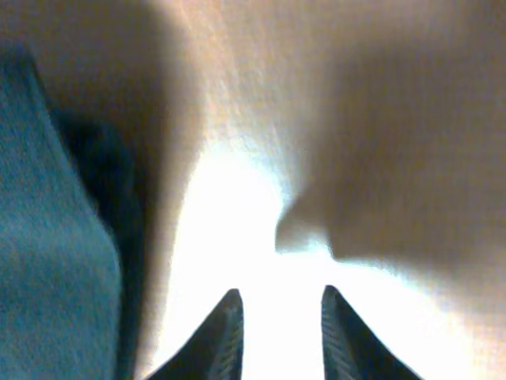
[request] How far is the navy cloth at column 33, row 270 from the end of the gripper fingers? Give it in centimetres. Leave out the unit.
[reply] 10.3
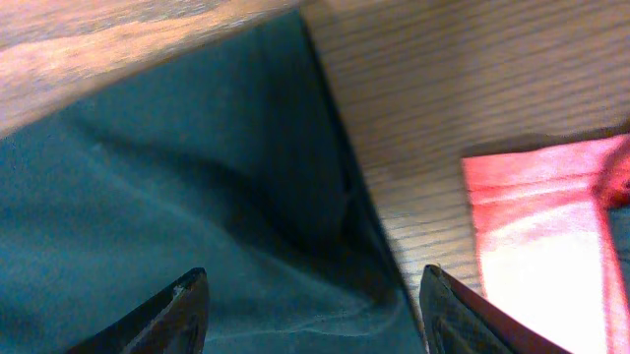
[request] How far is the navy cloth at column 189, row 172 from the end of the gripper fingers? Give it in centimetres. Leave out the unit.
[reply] 7.8
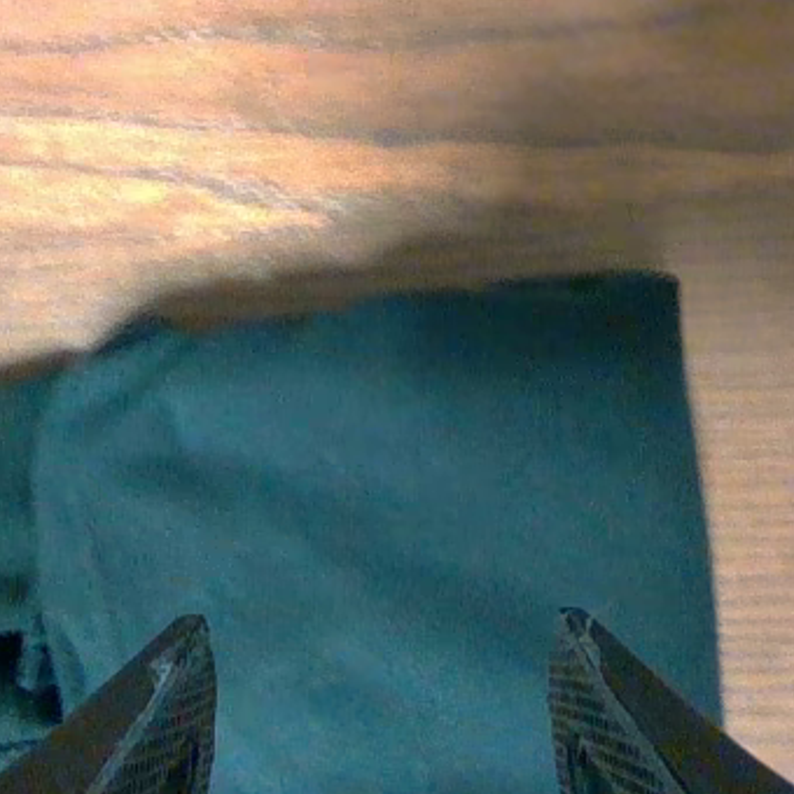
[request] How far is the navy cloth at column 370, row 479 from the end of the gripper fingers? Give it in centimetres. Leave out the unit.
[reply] 11.4
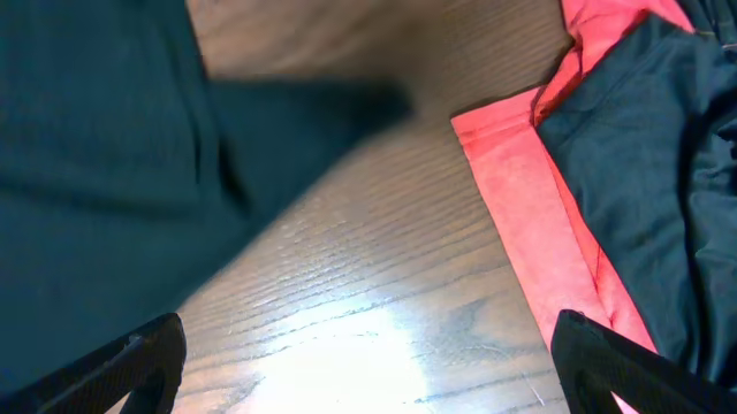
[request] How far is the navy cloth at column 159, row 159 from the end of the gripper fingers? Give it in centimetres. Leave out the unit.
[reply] 22.0
